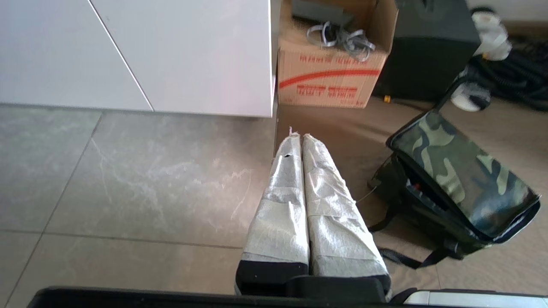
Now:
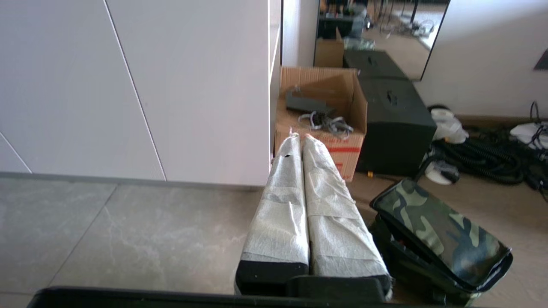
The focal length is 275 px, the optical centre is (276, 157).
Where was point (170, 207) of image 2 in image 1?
[162, 139]
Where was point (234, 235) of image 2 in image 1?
[234, 171]
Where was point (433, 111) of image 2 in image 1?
[475, 15]
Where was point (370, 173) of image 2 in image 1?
[387, 98]
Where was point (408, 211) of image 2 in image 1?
[430, 152]
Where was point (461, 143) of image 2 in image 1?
[502, 59]
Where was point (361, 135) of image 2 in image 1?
[384, 54]
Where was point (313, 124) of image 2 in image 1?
[325, 39]
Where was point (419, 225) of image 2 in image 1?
[441, 169]
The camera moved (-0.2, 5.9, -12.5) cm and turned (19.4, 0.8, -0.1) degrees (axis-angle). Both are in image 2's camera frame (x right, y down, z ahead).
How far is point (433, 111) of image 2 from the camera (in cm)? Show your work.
Match in image 1: (475, 15)
Lens distortion: small
With the camera's turn undone = (475, 15) rotated by (-19.4, -0.8, 0.1) degrees = (449, 120)
Parallax in x = 449 - 433 = 16 px
Pixels from centre = 449 - 276 = 173 px
Depth = (focal length * move right - pixels from centre * move ahead) / parallax = (275 * (-0.2) - 173 * (-12.5)) / 16 = (-55 - (-2162.5)) / 16 = 2107.5 / 16 = 131.7 cm
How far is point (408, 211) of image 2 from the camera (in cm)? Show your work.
Match in image 1: (430, 152)
Lens distortion: small
With the camera's turn undone = (430, 152) rotated by (-19.4, -0.8, 0.1) degrees = (433, 248)
Parallax in y = 248 - 211 = 37 px
Pixels from centre = 248 - 157 = 91 px
Depth = (focal length * move down - pixels from centre * move ahead) / parallax = (275 * 5.9 - 91 * (-12.5)) / 37 = (1622.5 - (-1137.5)) / 37 = 2760 / 37 = 74.6 cm
